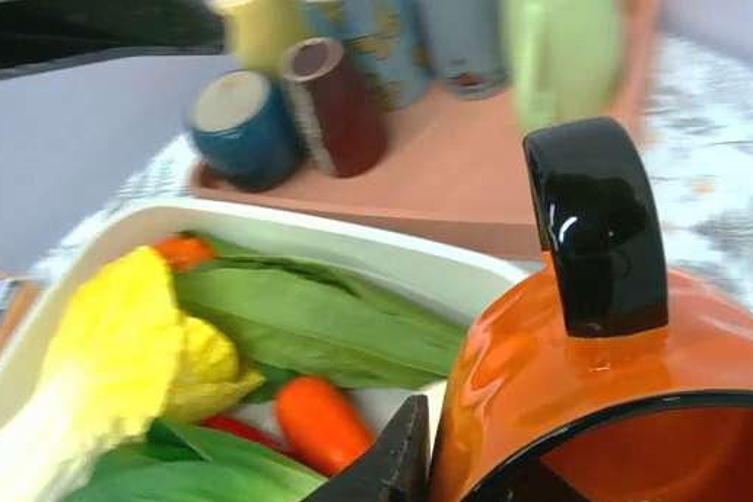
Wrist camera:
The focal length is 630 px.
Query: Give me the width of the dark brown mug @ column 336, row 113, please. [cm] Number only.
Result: 5.7
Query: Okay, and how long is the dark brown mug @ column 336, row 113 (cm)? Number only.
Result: 9.9
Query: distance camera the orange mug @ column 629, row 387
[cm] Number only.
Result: 8.8
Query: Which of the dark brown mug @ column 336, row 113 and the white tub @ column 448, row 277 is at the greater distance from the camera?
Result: dark brown mug
